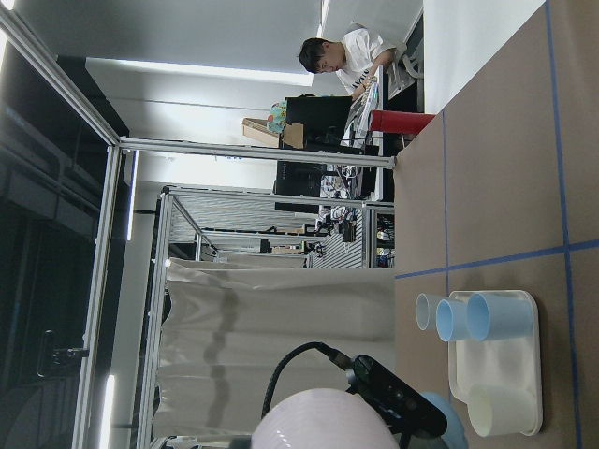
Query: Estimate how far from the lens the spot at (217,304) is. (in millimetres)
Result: Estimated at 1906 mm.
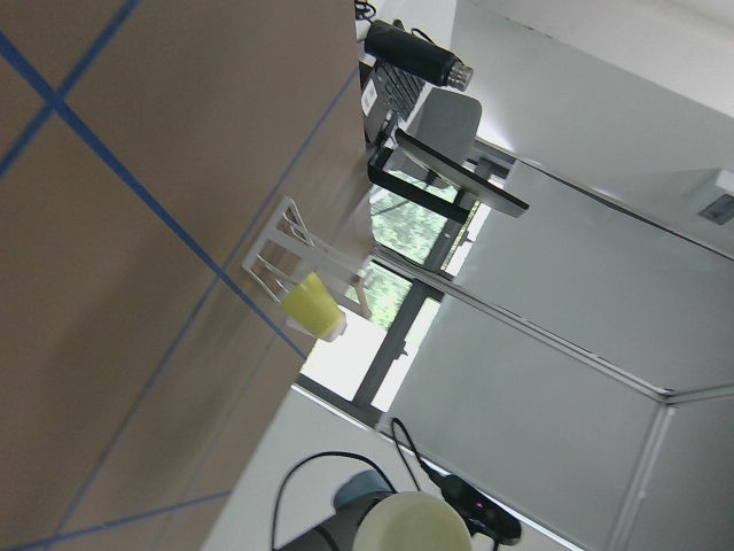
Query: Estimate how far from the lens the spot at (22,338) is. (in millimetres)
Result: Estimated at 469 mm.
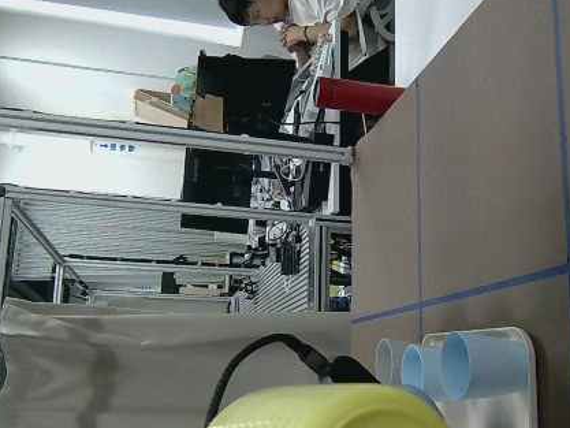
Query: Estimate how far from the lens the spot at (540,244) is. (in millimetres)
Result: Estimated at 680 mm.
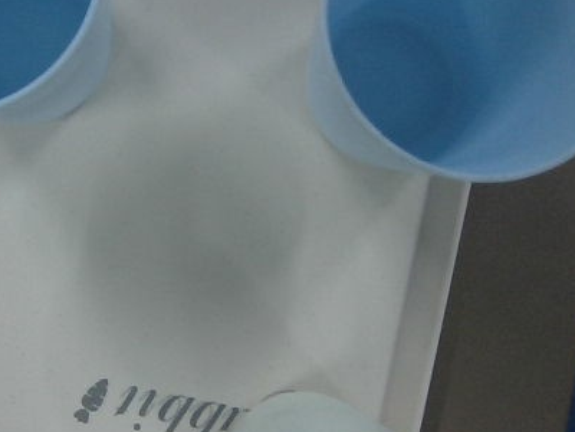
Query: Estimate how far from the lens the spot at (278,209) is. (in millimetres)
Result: Estimated at 236 mm.
